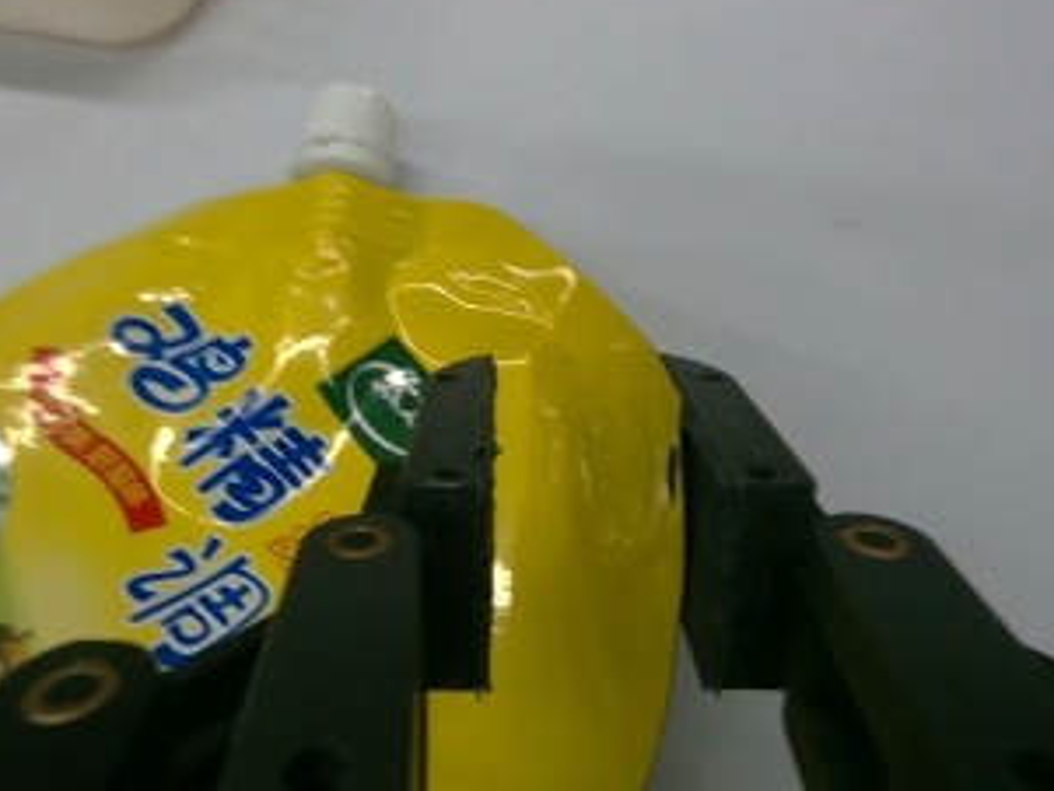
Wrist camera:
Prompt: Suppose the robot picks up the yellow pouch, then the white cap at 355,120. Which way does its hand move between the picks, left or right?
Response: Right

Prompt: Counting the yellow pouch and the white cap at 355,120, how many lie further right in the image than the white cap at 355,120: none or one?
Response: None

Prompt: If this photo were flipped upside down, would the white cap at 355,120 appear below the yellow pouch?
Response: Yes

